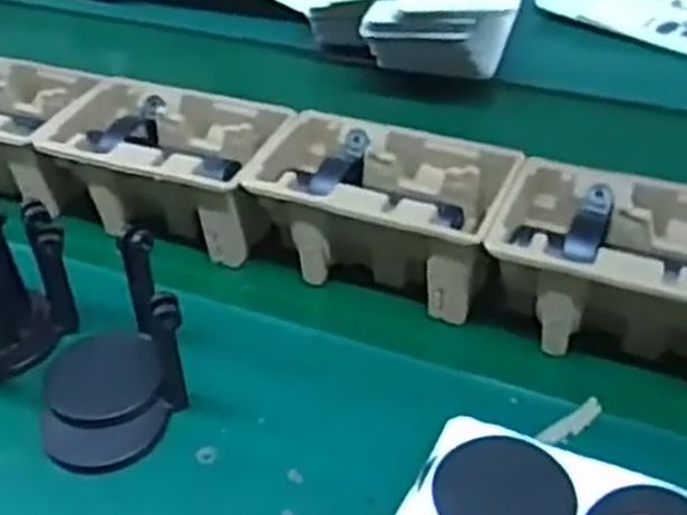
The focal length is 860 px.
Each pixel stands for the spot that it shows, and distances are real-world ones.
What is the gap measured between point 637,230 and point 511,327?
5.19 inches

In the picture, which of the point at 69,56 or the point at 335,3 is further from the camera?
the point at 69,56

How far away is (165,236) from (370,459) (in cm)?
37.3

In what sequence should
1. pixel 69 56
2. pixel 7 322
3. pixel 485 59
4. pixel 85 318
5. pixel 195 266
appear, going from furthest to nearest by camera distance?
pixel 69 56
pixel 485 59
pixel 195 266
pixel 85 318
pixel 7 322

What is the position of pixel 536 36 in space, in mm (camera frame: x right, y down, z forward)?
(275, -316, 1243)

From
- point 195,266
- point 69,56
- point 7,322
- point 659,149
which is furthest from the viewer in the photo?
point 69,56

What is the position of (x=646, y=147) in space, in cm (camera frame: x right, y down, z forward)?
(41.1, -14.9, 119.1)

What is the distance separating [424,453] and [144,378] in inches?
9.07

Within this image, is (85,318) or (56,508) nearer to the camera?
(56,508)

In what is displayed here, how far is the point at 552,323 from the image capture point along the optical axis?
71.8 centimetres

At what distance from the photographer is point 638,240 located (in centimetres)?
72.8

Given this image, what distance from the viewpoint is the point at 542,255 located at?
0.667 m

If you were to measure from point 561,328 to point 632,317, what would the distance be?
0.056m

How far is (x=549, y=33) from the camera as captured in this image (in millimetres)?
1238

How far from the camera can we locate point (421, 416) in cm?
68.0

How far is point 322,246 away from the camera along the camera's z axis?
31.29 inches

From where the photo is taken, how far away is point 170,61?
4.777ft

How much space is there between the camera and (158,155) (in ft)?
2.663

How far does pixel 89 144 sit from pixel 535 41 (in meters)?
0.692

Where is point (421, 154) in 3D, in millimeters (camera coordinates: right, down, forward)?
(73, -98, 823)

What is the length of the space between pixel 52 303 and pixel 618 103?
32.26 inches

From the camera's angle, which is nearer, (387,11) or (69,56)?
(387,11)

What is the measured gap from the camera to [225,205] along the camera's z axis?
31.35 inches
